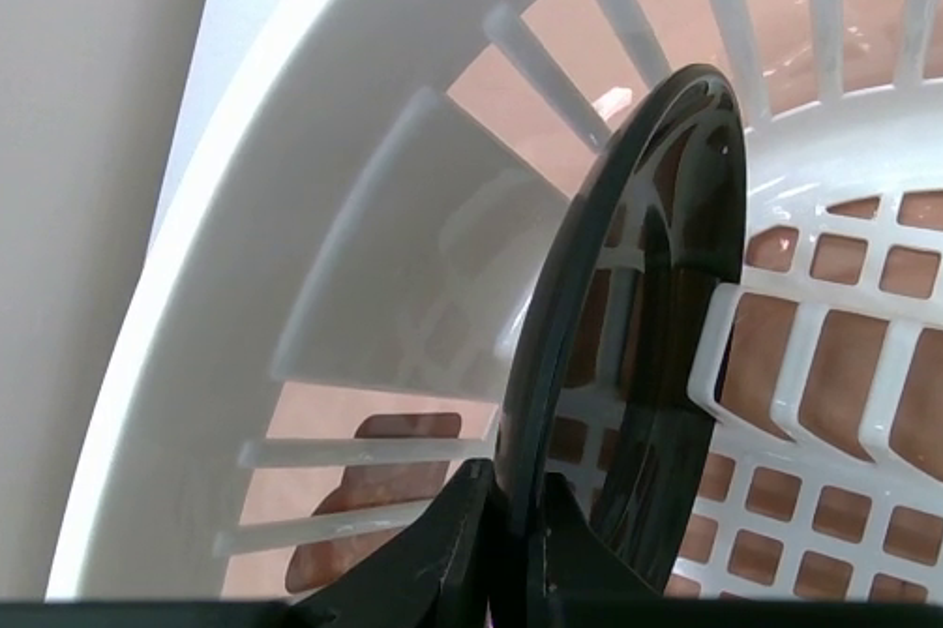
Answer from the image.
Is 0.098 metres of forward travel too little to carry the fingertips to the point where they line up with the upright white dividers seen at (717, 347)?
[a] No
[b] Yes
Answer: a
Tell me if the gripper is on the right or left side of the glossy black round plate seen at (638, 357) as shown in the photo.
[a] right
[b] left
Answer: b
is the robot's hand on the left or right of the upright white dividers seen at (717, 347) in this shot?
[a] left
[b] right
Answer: a
